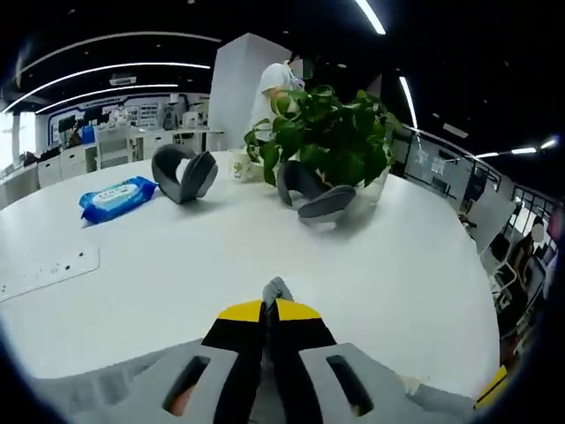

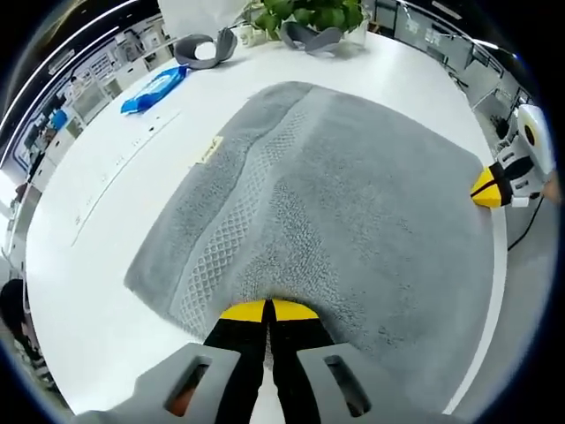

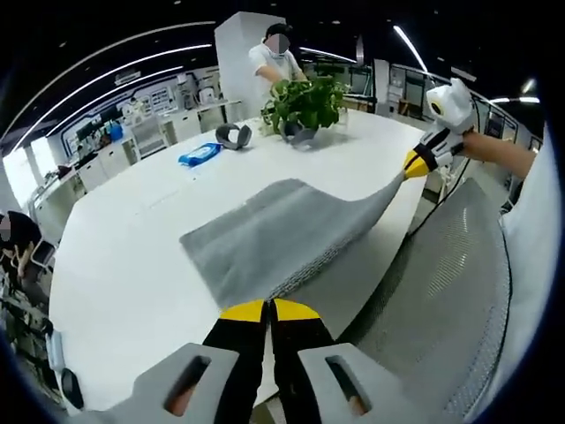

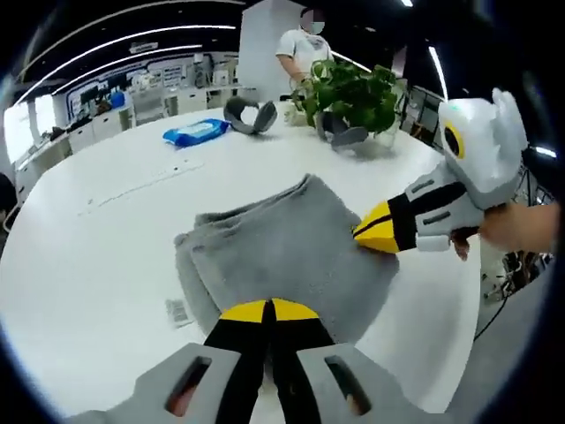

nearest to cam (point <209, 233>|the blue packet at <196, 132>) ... point <209, 233>
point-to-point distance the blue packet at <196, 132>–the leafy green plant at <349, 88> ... 44.9 cm
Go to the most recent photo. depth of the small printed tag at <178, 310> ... 14.2 cm
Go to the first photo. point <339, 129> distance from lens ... 32.9 cm
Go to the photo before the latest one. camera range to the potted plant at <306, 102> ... 64.4 cm
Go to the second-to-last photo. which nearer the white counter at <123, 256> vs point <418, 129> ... the white counter at <123, 256>
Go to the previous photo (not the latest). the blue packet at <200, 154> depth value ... 69.2 cm
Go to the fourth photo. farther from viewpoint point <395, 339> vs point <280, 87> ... point <280, 87>
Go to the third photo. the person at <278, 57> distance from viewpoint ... 120.4 cm
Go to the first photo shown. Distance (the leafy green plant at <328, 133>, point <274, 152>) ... 12.1 cm
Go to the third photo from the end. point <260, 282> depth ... 12.0 cm
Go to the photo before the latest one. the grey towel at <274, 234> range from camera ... 36.6 cm
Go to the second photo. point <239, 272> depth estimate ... 12.4 cm
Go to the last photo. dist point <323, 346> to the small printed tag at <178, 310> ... 14.4 cm
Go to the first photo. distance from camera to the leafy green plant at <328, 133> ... 34.1 cm
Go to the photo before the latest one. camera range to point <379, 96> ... 486.5 cm
